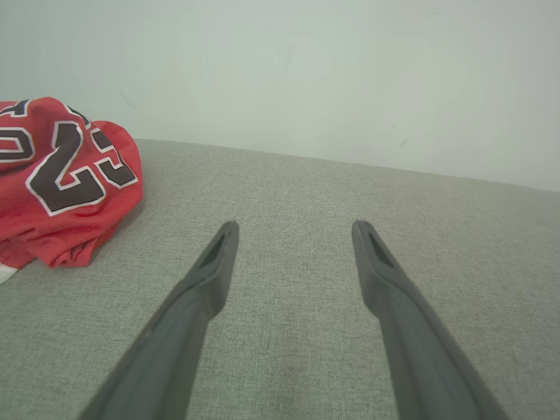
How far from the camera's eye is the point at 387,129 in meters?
0.596

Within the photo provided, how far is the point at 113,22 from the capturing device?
518 mm

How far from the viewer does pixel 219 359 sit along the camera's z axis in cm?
17.2

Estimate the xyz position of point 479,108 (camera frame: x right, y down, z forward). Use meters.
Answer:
(0.416, -0.213, 0.567)

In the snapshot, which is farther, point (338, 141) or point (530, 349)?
point (338, 141)

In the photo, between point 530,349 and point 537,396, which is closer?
point 537,396

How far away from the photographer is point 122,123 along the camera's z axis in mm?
607

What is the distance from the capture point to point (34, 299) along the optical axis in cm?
19.4

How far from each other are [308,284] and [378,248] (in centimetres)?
13.8

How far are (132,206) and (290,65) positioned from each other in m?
0.426

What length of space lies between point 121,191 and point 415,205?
319 mm

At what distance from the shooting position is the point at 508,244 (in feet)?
0.946

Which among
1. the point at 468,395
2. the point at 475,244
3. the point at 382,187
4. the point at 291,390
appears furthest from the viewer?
the point at 382,187

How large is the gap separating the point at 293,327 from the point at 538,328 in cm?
20.1

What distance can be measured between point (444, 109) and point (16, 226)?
26.93 inches

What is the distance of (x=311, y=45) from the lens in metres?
0.527

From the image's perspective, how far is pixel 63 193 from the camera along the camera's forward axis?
8.30 inches

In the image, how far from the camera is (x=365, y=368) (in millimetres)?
174

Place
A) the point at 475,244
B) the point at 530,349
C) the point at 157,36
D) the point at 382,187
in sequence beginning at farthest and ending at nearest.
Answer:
1. the point at 157,36
2. the point at 382,187
3. the point at 475,244
4. the point at 530,349

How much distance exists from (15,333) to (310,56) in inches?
22.21

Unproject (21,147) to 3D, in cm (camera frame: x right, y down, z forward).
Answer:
(-18.9, -4.6, 20.5)

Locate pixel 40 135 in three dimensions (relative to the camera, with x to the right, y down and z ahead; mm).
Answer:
(-180, -56, 212)

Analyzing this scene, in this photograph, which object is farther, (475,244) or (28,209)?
(475,244)
